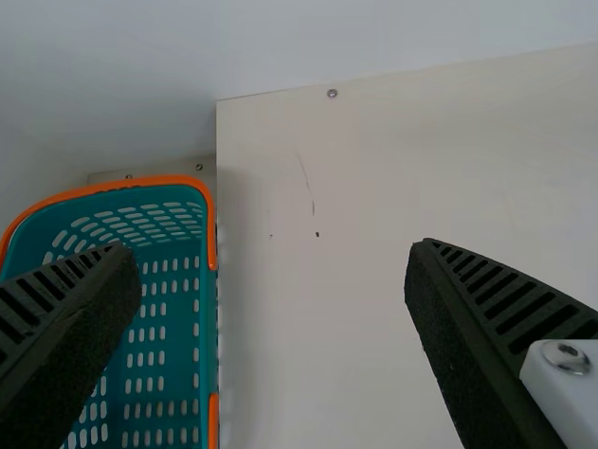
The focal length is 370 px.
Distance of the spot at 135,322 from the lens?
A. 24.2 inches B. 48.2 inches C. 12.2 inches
A

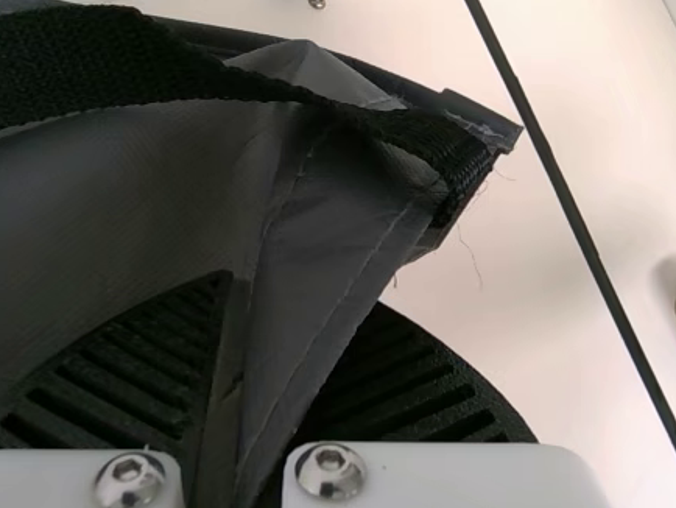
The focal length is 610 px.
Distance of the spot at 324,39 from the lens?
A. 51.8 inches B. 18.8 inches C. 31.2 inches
B

